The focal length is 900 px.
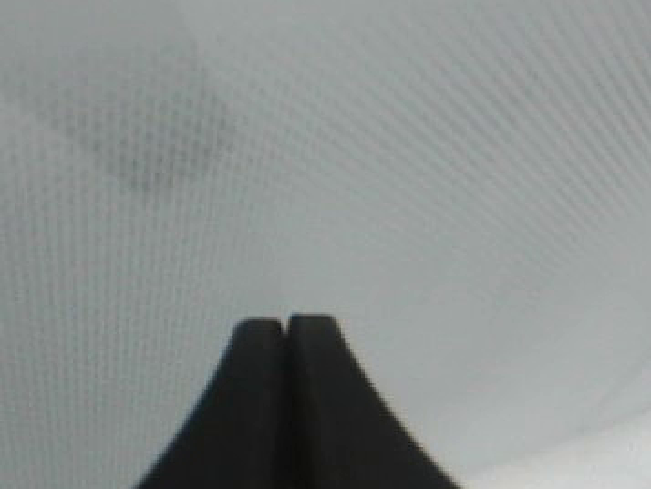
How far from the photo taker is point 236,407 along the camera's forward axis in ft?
0.311

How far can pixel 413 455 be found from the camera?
0.087 meters

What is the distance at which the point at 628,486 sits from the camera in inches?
13.25

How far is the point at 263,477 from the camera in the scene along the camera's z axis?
8.3 centimetres

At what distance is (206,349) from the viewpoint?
0.193 metres

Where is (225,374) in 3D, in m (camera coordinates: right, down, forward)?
(-0.011, 0.014, 0.102)

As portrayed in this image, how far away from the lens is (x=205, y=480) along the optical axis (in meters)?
0.082

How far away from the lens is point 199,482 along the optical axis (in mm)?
82

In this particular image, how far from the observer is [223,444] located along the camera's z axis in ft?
0.290

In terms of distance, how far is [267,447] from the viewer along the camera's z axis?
88mm
